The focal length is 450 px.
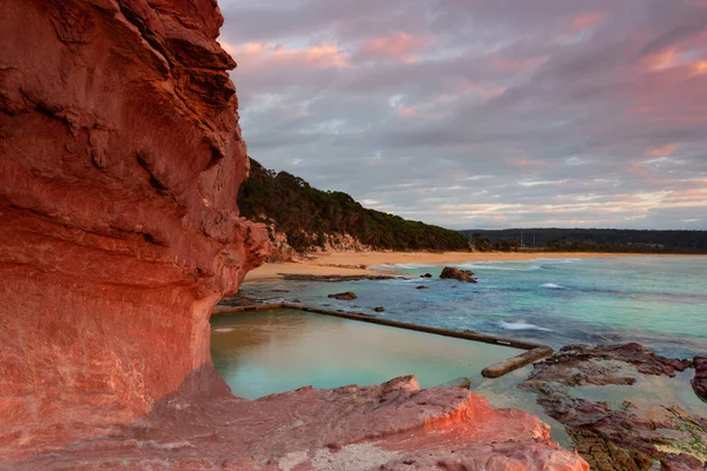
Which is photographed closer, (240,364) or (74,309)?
(74,309)

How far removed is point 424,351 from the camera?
39.4 ft

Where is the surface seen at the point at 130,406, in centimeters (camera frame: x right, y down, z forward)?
(-203, 156, 404)

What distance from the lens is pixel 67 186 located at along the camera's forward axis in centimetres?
344

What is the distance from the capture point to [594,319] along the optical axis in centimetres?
2119

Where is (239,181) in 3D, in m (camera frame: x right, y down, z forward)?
(-1.88, -0.89, 7.36)

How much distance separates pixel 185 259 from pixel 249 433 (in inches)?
75.7

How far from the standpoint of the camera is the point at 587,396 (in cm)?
870

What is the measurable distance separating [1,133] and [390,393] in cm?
406

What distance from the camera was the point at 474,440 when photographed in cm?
354

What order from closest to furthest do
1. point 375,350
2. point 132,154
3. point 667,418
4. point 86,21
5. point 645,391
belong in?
point 86,21, point 132,154, point 667,418, point 645,391, point 375,350

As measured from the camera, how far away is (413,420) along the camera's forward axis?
146 inches

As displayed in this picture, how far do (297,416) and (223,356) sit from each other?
22.1 feet

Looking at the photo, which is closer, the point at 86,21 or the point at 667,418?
the point at 86,21

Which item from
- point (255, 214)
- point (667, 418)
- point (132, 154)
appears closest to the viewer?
point (132, 154)

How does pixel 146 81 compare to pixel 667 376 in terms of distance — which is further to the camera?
pixel 667 376

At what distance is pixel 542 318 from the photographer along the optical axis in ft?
68.2

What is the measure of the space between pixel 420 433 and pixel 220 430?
81.0 inches

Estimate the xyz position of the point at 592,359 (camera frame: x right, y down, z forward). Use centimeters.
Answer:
(611, 318, 1140)

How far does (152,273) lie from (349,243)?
5164 centimetres

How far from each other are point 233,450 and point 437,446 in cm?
173

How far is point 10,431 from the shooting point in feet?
10.1

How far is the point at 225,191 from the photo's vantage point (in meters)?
6.58
